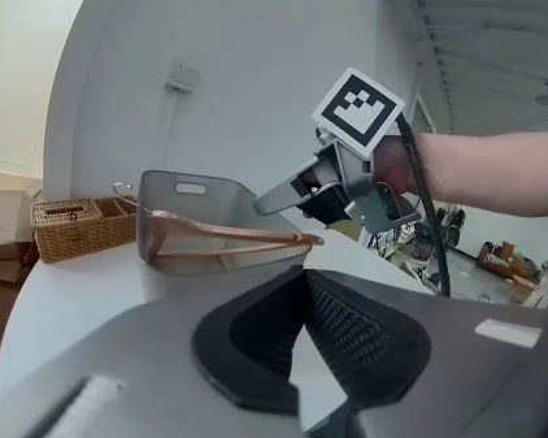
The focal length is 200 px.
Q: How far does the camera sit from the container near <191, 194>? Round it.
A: 53 cm
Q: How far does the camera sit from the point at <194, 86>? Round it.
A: 54 cm
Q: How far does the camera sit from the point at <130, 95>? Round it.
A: 46 cm
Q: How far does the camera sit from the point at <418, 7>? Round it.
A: 73 cm
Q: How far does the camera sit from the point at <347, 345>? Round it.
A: 8 cm
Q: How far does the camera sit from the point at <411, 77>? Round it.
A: 131 cm
